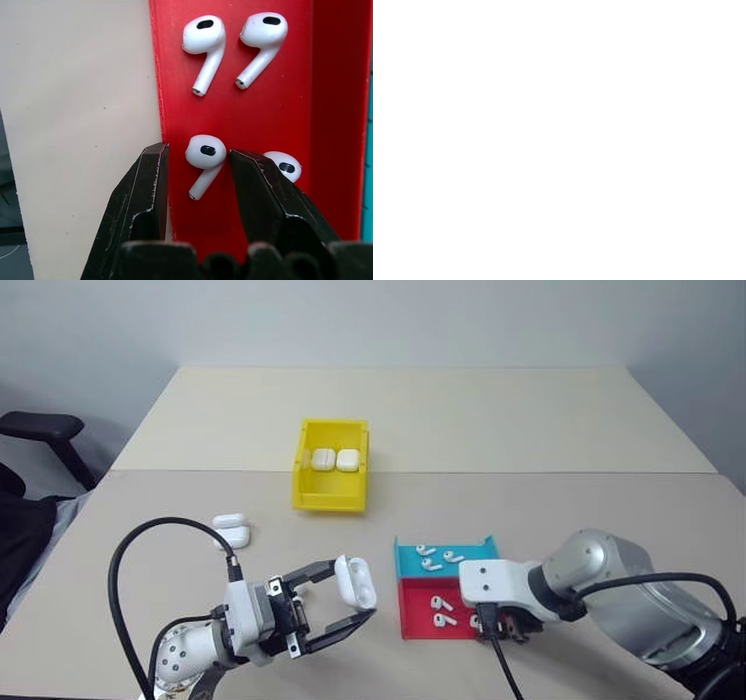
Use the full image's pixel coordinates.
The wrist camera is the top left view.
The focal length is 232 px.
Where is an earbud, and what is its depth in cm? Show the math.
Pixel: (204, 159)
Endpoints: (187, 161), (218, 173)
Span in the image = √((218 - 187)² + (173 - 161)²) = 33 px
True span ≈ 1.5 cm
Depth = focal length × true span / span in the image = 232 × 1.5 / 33 = 10.5 cm
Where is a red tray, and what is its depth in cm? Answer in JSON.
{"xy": [232, 117], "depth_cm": 10.6}
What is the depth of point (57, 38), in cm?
10.3
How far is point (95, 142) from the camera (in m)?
0.11
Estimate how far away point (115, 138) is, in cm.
10.8
